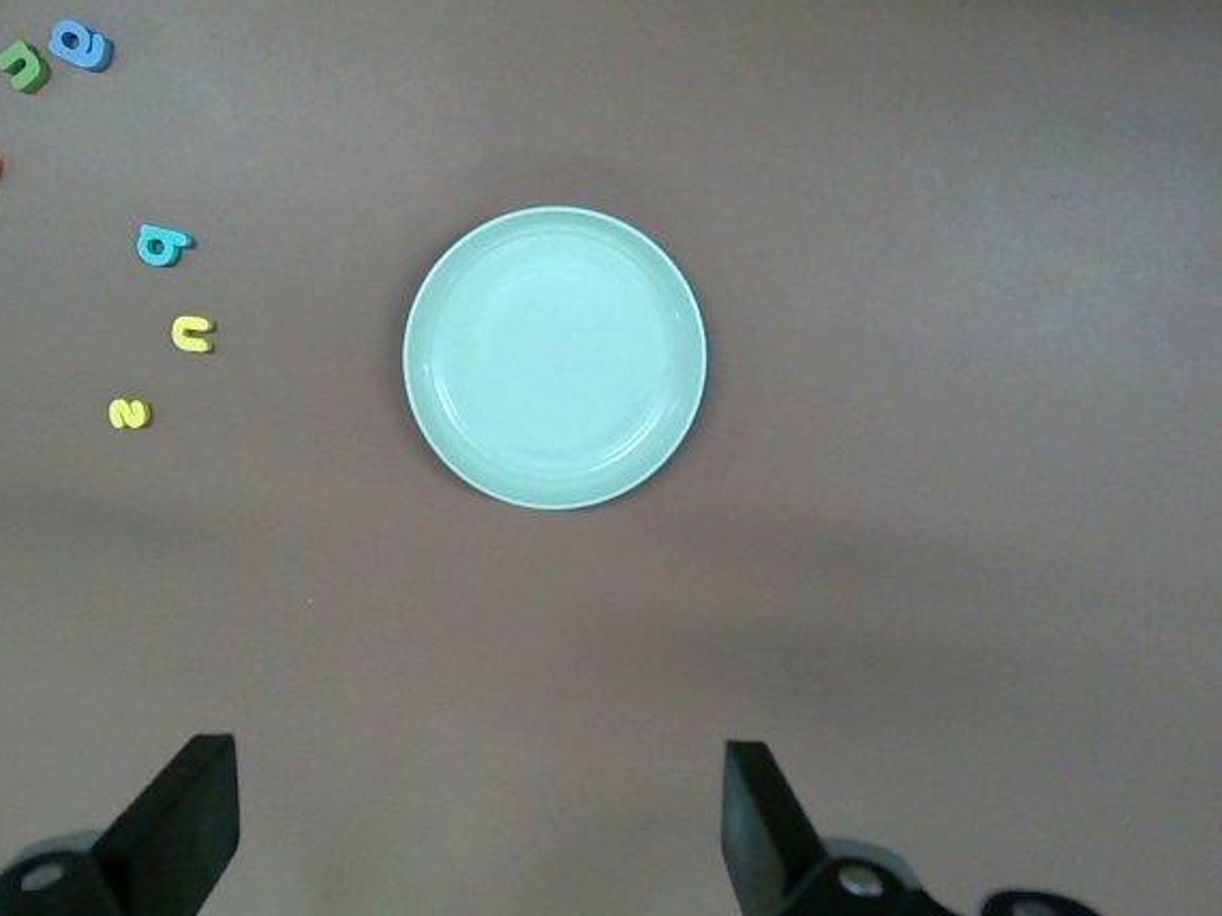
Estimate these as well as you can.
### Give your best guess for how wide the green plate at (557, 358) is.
0.200 m

